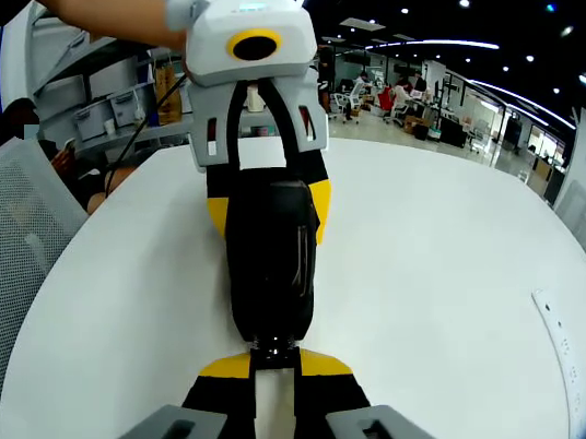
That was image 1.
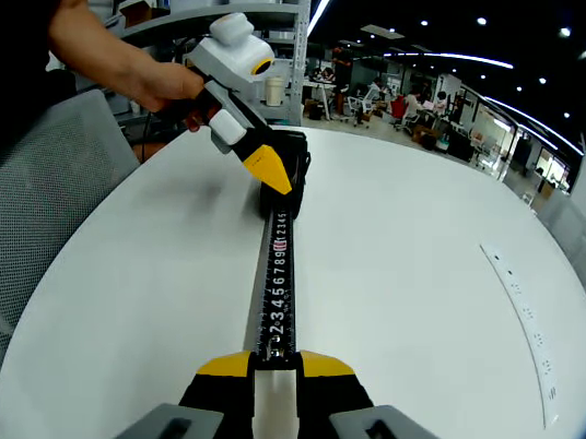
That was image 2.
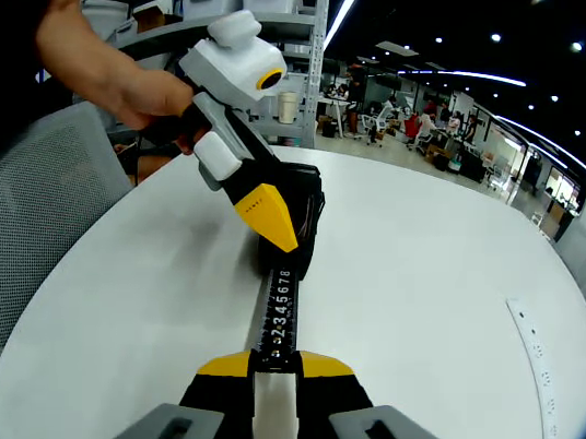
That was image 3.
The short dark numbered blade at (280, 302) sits 5.6 inches from the camera.
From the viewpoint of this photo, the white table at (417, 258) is 9.8 inches away.
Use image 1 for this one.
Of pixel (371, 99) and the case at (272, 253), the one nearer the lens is the case at (272, 253).
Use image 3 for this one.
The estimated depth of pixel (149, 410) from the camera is 3.4 inches.
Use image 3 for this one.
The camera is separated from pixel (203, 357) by 5.1 inches.
